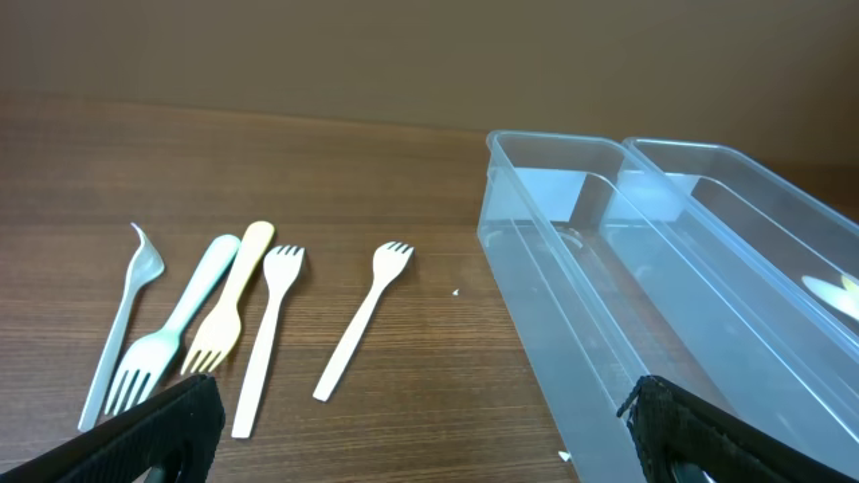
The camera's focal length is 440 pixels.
**Question:** Suppose the image is a map with north at the bottom. Is the yellow plastic utensil at pixel (219, 330) north of the yellow handle at pixel (261, 230)?
A. no
B. yes
**Answer:** B

**Question:** Turn this photo upside down. Is the gripper then to the right or left of the yellow handle at pixel (261, 230)?
A. right
B. left
**Answer:** B

**Question:** Which direction, left or right, must x grow across the image so that the yellow handle at pixel (261, 230) gets a larger x than the white fork at pixel (395, 252)?
A. left
B. right
**Answer:** A

**Question:** Listing them left to right as the camera sees them, which should I name first, the yellow plastic utensil at pixel (219, 330) or the white fork at pixel (395, 252)?
A. the white fork
B. the yellow plastic utensil
**Answer:** B

**Question:** Seen from the wrist camera, should the robot steer its gripper right or left to approach the yellow plastic utensil at pixel (219, 330)?
A. right
B. left
**Answer:** B

